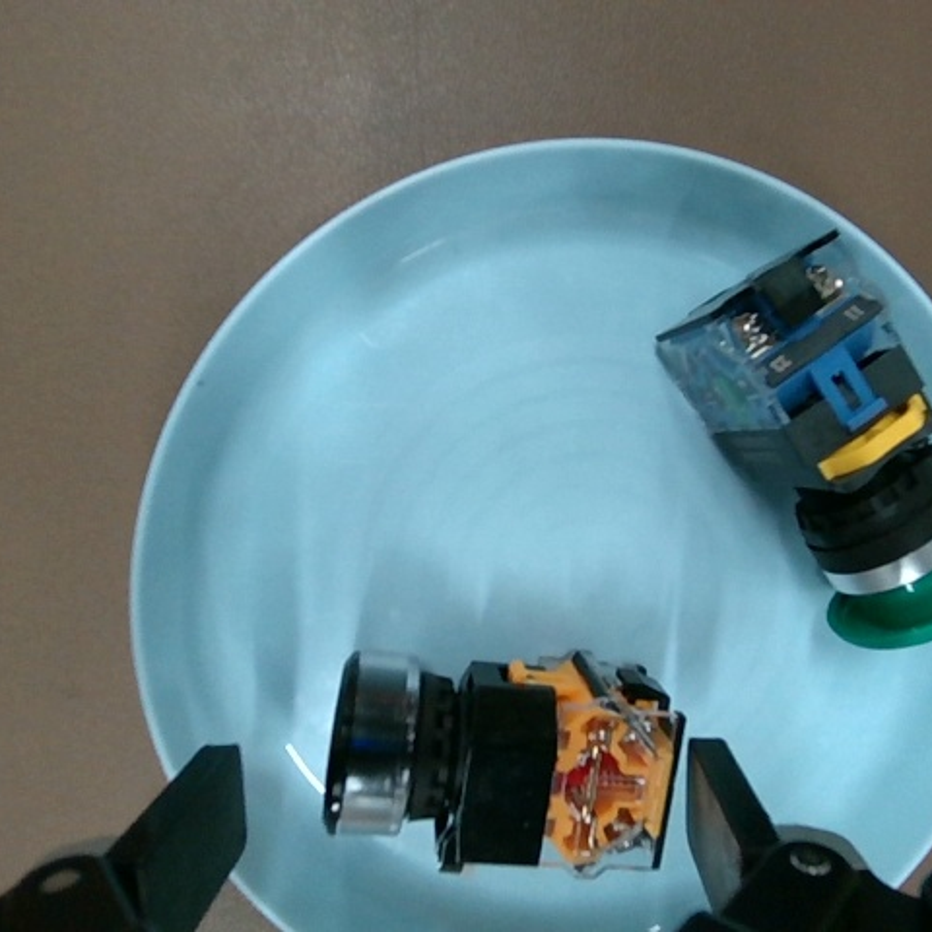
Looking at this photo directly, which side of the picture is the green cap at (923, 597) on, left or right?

Right.

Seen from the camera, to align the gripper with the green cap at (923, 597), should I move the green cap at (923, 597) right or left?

Left.

